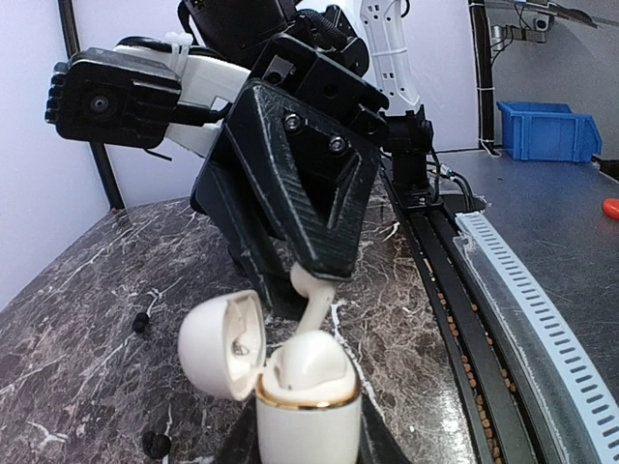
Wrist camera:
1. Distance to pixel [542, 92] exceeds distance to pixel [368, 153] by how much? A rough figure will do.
62 cm.
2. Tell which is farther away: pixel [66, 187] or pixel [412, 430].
Pixel [66, 187].
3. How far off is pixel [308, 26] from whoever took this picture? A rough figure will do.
20 cm.
